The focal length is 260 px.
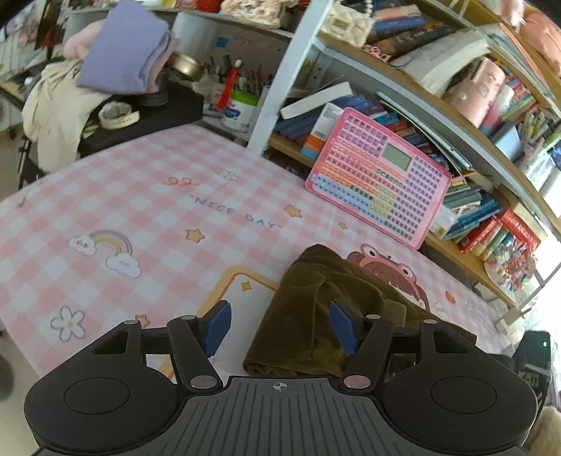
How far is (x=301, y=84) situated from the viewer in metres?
0.674

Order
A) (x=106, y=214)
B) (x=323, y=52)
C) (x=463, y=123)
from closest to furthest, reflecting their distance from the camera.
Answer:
(x=106, y=214) → (x=463, y=123) → (x=323, y=52)

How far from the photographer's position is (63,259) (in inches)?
8.43

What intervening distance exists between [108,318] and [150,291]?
0.055 m

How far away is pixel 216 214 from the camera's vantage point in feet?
1.239

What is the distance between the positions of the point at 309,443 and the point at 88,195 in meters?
0.390

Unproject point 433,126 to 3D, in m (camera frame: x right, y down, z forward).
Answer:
(0.421, -0.318, 0.583)

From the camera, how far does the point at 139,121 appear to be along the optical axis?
0.430 meters

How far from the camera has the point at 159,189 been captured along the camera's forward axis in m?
0.364

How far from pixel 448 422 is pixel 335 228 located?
45.7cm

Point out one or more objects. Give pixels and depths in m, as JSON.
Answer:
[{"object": "crowded bookshelf", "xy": [438, 104], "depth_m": 0.420}, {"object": "pink toy keyboard", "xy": [378, 175], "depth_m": 0.539}, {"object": "brown garment", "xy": [316, 315], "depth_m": 0.235}, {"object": "pink checked cloth", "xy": [122, 196], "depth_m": 0.320}]

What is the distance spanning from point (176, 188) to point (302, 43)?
394mm

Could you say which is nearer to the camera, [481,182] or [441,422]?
[441,422]

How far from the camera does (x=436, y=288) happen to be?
49.2 centimetres

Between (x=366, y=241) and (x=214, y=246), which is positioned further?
(x=366, y=241)

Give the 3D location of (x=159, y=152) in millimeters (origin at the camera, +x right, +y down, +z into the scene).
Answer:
(-233, -171, 441)

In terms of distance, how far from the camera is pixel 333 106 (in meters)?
0.512

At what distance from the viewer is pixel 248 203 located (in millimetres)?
431
